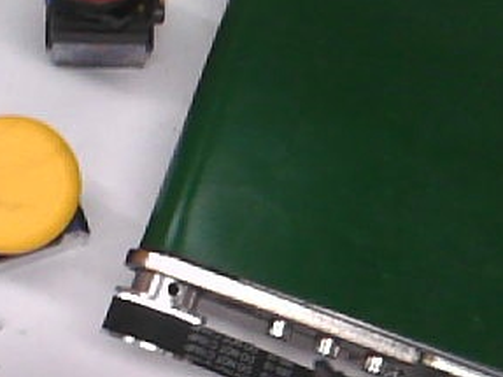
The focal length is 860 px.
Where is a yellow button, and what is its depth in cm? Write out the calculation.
Location: (9, 181)
Edge pixels: (9, 116), (9, 253)
Size in the image = 253 − 116 = 137 px
True size ≈ 3.7 cm
Distance = focal length × true size / size in the image = 860 × 3.7 / 137 = 23.2 cm
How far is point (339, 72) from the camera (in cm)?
24.2
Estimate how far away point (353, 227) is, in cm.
23.6
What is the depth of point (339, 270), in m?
0.23
